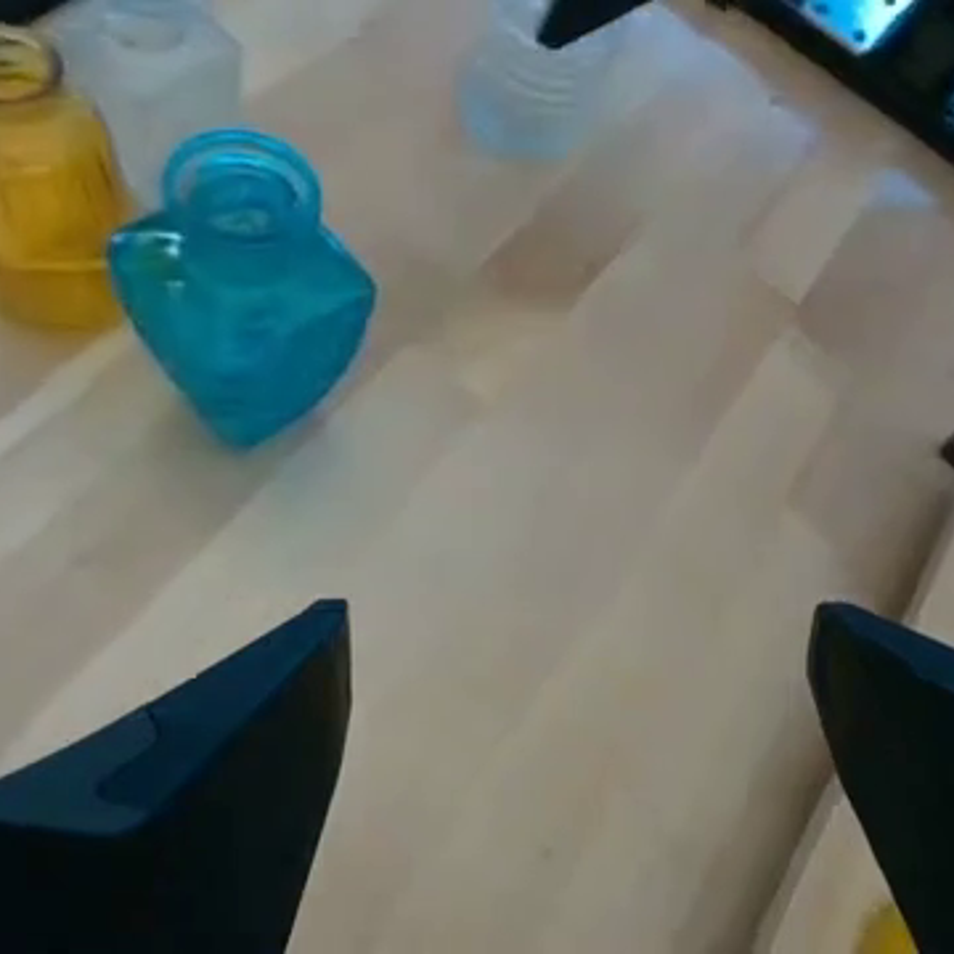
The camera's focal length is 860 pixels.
The horizontal and vertical correction to target the yellow vase at (x=43, y=202) is 17.1 centimetres left and 4.7 centimetres up.
Relative to the end effector, the teal squarish vase at (x=242, y=282) falls on the left.
Measured along the approach axis, the fingertips are short of the yellow vase at (x=43, y=202) by 21.7 centimetres.
In the eye-in-hand camera, the up/down gap between the gripper's aim and the teal squarish vase at (x=242, y=282) is 2.4 centimetres up.
Moving straight along its axis, the tool tip reaches the level of the teal squarish vase at (x=242, y=282) after 17.8 centimetres.
